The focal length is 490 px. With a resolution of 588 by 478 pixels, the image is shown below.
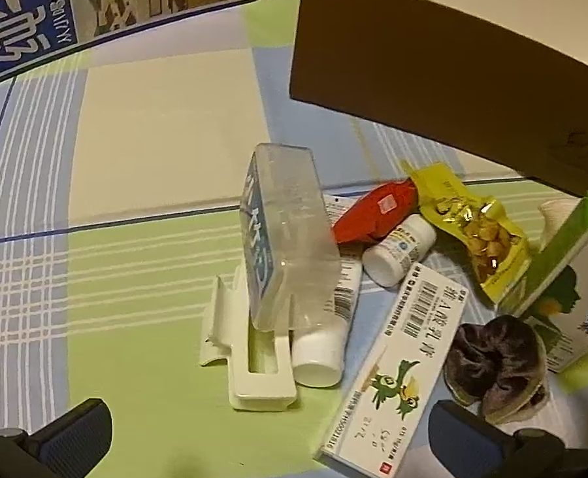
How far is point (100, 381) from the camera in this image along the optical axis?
0.804 ft

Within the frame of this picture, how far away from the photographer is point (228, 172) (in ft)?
1.105

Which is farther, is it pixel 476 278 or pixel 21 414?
pixel 476 278

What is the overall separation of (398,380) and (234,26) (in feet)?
1.180

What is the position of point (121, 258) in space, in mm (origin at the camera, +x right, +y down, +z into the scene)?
(-108, 11, 291)

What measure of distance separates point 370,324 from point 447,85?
0.182 m

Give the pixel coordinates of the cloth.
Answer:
(560, 210)

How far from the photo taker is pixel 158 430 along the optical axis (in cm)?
23.4

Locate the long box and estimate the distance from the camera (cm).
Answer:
[396,380], 23.8 cm

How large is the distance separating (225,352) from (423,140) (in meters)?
0.236

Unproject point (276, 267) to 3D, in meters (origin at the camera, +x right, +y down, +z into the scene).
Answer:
(-0.007, 0.012, 0.208)

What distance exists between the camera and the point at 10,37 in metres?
0.341

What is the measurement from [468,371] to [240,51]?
1.068ft

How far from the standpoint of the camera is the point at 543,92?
0.306m

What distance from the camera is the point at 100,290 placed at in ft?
0.910

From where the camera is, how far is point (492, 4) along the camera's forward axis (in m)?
0.483

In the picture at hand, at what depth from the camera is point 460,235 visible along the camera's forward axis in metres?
0.297

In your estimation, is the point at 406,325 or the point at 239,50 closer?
the point at 406,325

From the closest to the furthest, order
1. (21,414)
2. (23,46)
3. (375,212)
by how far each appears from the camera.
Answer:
(21,414) < (375,212) < (23,46)
